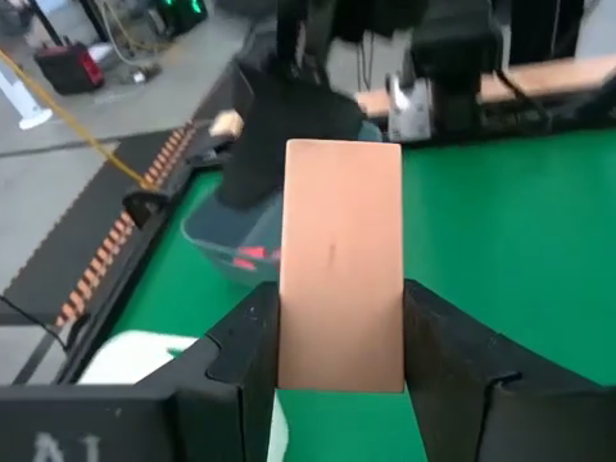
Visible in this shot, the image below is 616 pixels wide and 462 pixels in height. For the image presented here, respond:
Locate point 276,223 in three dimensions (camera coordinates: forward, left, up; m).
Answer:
(0.465, 0.035, 0.008)

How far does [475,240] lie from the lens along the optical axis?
0.383 m

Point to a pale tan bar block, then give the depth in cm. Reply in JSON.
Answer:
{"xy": [343, 244], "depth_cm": 9.9}

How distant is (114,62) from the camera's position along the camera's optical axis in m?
3.783

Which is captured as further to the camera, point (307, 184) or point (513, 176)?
point (513, 176)

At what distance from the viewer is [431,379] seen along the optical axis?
82 mm

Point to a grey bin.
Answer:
(222,244)

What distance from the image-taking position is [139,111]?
9.701 feet

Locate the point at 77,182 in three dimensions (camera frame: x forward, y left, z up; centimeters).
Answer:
(241.7, 135.8, 28.3)

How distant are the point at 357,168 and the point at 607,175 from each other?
1.322ft

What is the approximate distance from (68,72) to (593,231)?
13.169 ft

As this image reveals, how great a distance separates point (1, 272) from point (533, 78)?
2.337 metres

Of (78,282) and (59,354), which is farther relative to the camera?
(78,282)

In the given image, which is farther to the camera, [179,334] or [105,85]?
[105,85]

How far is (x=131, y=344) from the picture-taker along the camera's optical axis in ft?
0.979

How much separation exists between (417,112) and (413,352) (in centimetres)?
47.9

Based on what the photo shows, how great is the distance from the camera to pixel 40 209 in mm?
2318

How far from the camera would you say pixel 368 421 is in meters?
0.294

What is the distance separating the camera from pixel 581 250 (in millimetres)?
347
